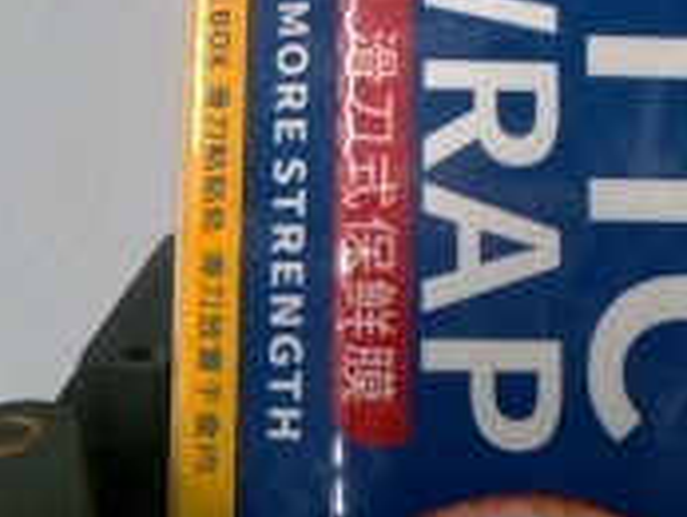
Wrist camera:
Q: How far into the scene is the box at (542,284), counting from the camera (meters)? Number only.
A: 0.07
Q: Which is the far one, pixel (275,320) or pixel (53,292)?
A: pixel (53,292)
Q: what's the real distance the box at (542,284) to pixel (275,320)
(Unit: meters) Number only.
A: 0.02
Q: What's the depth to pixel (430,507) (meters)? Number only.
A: 0.07
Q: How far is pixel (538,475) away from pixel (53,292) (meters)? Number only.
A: 0.12
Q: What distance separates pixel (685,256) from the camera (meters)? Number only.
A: 0.07
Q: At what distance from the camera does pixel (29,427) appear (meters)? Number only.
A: 0.07
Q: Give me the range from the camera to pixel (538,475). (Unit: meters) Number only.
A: 0.07
